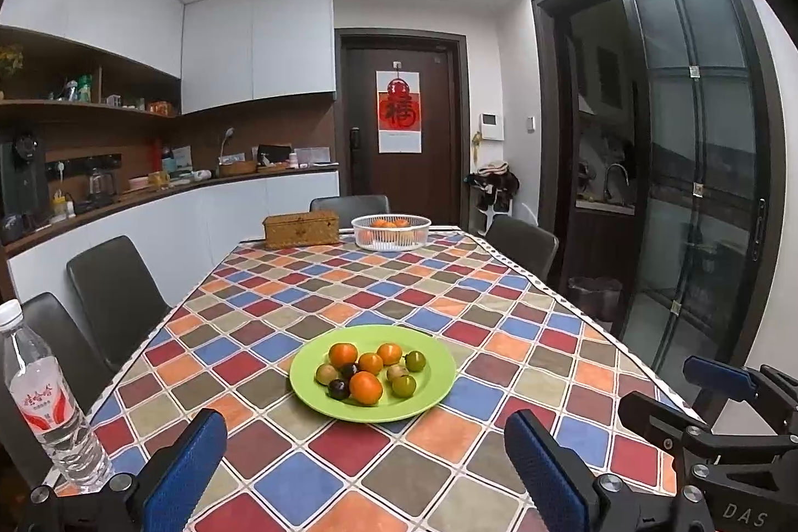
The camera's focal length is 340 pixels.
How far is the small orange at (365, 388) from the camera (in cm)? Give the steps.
Real size ≈ 4.0 cm
Edge pixels: (351, 377), (379, 399)
Size in the image = √((379 - 351)² + (399 - 377)²) = 36 px
Distance = focal length × real size / size in the image = 340 × 4.0 / 36 = 37.8 cm
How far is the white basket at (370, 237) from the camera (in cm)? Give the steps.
Real size ≈ 22.8 cm
Edge pixels: (355, 232), (427, 232)
Size in the image = 427 - 355 = 72 px
Distance = focal length × real size / size in the image = 340 × 22.8 / 72 = 107.7 cm
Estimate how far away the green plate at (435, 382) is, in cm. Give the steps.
Real size ≈ 21.8 cm
Edge pixels: (289, 374), (456, 374)
Size in the image = 456 - 289 = 167 px
Distance = focal length × real size / size in the image = 340 × 21.8 / 167 = 44.4 cm
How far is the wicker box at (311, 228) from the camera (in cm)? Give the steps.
Real size ≈ 25.0 cm
Edge pixels: (265, 233), (338, 226)
Size in the image = √((338 - 265)² + (233 - 226)²) = 73 px
Distance = focal length × real size / size in the image = 340 × 25.0 / 73 = 116.4 cm
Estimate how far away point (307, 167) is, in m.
2.081
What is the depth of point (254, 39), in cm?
152.1
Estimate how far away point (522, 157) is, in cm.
197.3
